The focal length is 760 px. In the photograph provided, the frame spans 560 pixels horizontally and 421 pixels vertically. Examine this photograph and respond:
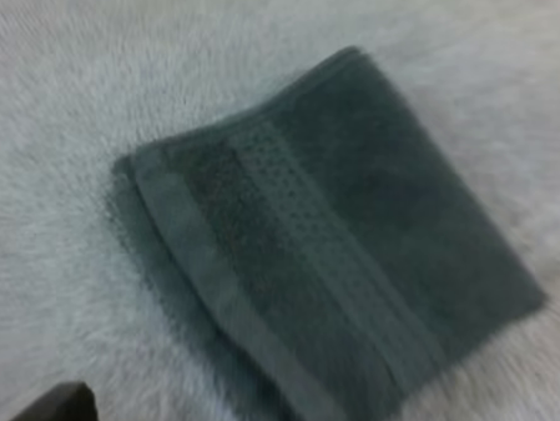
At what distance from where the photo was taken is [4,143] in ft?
0.993

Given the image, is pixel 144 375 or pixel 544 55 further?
pixel 544 55

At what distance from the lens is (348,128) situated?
1.153 ft

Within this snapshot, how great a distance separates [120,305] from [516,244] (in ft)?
0.625

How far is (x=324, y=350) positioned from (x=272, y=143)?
9.4cm

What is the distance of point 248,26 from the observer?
37.0cm

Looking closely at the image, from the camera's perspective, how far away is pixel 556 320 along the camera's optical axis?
1.149ft

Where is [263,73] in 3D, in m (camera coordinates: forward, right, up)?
(0.360, -0.007, 0.064)

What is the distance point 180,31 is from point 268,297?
134 millimetres

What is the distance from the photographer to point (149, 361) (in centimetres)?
28.0

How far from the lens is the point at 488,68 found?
0.409 meters

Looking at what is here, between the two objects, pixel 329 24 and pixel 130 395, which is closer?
pixel 130 395

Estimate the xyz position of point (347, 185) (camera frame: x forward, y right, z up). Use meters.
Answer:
(0.337, 0.030, 0.011)

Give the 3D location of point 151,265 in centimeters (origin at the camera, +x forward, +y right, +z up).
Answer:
(29.6, -5.0, -2.1)

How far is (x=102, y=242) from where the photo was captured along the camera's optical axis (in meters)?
0.296

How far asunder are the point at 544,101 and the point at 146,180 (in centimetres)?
22.6

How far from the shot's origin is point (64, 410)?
8.6 cm

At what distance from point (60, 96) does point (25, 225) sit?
61mm

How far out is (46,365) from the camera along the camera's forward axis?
268 mm

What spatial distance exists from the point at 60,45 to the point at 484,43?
223 mm

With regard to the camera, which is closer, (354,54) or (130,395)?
(130,395)
